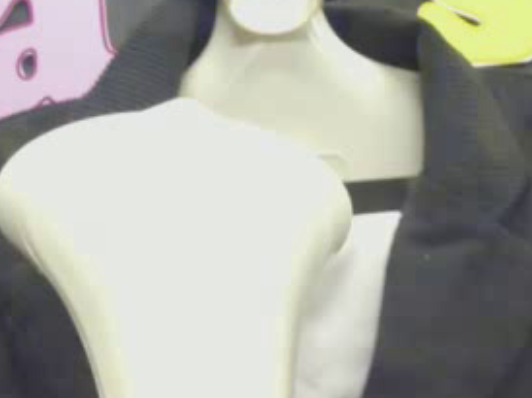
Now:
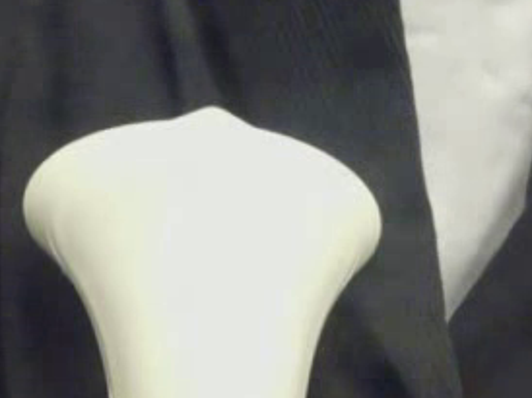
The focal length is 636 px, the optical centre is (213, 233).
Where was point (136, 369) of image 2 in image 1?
moved
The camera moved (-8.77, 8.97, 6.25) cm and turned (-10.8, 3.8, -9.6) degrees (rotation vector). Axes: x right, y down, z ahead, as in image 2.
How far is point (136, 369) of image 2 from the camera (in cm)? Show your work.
Same point in image 1: it moved, so can't triangulate
Depth ≈ 12.3 cm
